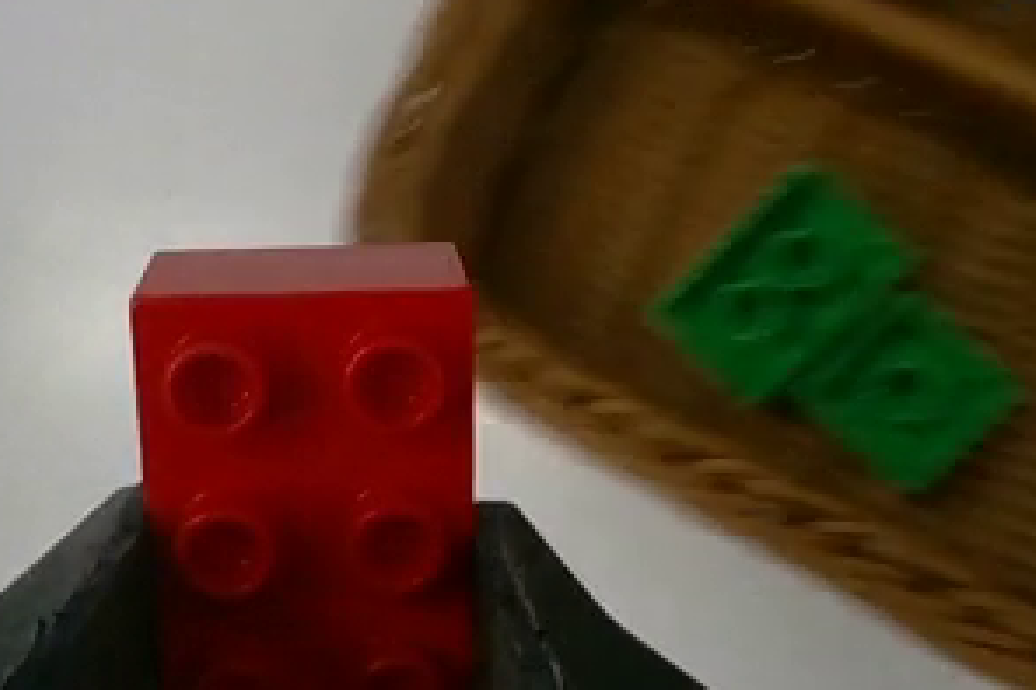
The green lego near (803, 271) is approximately 3.4 centimetres in width.
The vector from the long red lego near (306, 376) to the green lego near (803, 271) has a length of 20.1 centimetres.
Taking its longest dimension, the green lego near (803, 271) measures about 4.8 centimetres.
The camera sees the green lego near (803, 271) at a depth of 30.0 centimetres.
